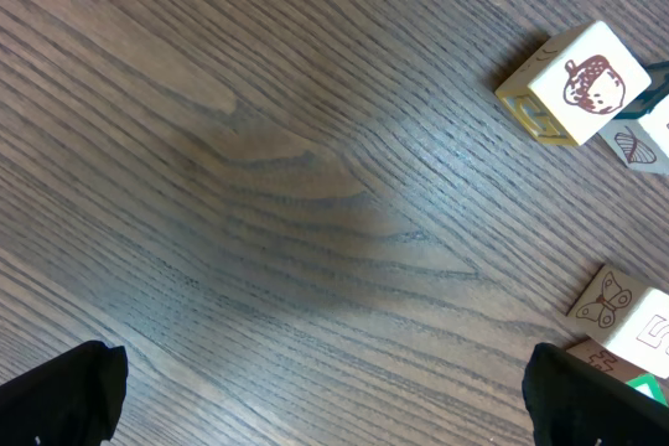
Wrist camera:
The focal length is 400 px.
Q1. If the end effector travels 5 in straight along where it's pointed, does it stop short of the butterfly cube at pixel <639, 322>?
A1. nope

Q2. Must the end effector translate rightward to align with the butterfly cube at pixel <639, 322>?
A2. yep

